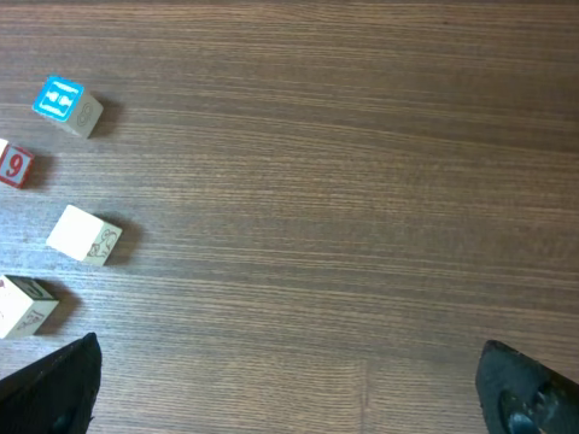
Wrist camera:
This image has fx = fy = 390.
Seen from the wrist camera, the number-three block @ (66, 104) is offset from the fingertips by 16.5 cm to the left.
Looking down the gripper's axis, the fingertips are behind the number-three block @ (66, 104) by 22.0 cm.
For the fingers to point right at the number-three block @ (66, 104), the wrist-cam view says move up.
